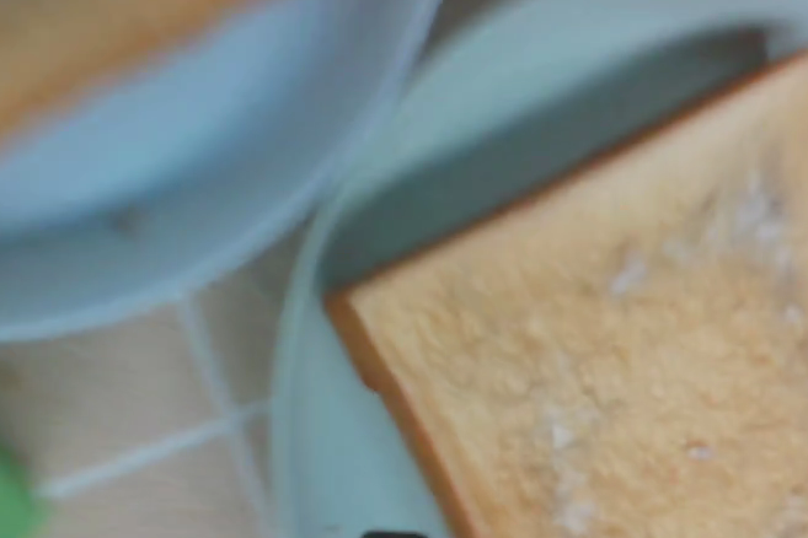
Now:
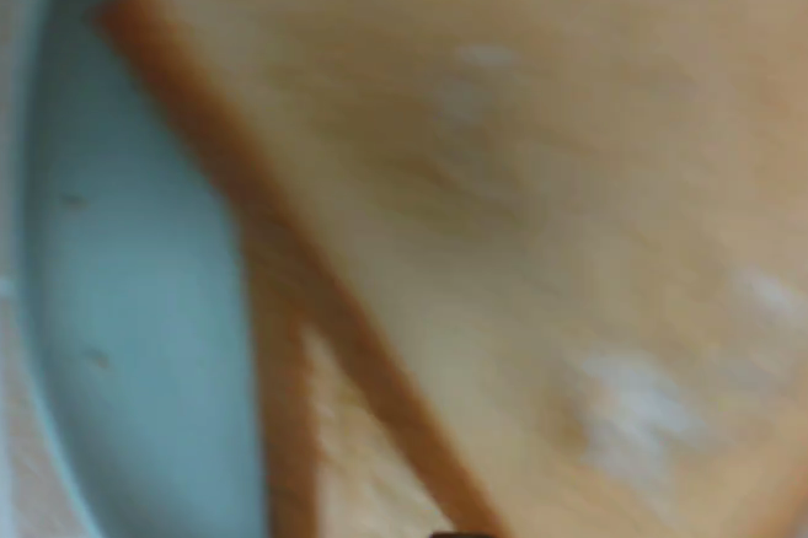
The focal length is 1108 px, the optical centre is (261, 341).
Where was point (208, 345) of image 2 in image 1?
out of view
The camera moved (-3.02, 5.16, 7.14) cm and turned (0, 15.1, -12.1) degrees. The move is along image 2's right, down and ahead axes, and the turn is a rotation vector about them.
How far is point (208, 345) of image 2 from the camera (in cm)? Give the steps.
Same point in image 1: out of view, so can't triangulate
Depth ≈ 16.6 cm
